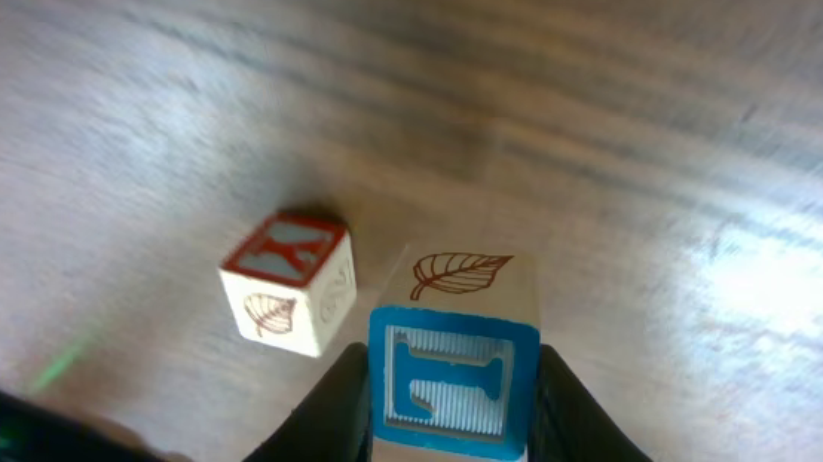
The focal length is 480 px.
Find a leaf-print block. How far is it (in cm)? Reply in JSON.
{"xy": [290, 266], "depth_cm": 14.1}
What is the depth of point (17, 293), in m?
0.250
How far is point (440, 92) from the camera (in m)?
0.126
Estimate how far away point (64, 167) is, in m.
0.184
